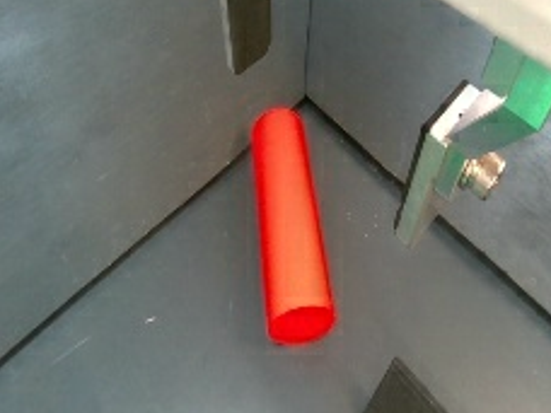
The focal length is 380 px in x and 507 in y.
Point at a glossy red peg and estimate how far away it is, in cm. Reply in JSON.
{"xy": [293, 233], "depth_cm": 28.4}
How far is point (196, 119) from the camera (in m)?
0.350
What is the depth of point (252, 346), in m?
0.294
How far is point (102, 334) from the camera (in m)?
0.296
